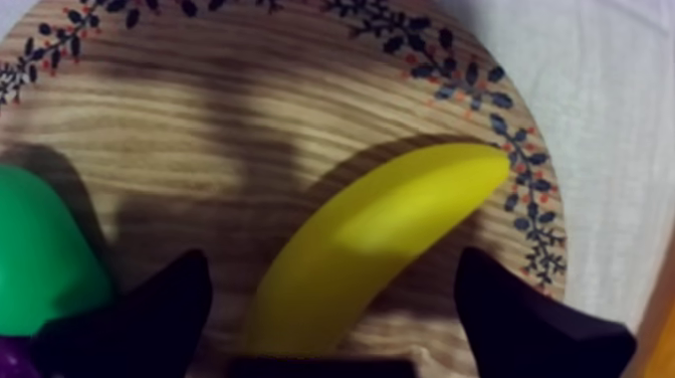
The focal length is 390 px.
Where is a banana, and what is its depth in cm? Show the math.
Pixel: (388, 217)
Edge pixels: (325, 204), (395, 275)
Span in the image = sqrt((395 - 325)^2 + (275 - 204)^2) = 100 px
Physical span: about 2.9 cm
Depth = focal length * physical span / span in the image = 390 * 2.9 / 100 = 11.3 cm
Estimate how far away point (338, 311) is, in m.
0.11
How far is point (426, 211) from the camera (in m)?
0.11
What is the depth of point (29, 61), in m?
0.11
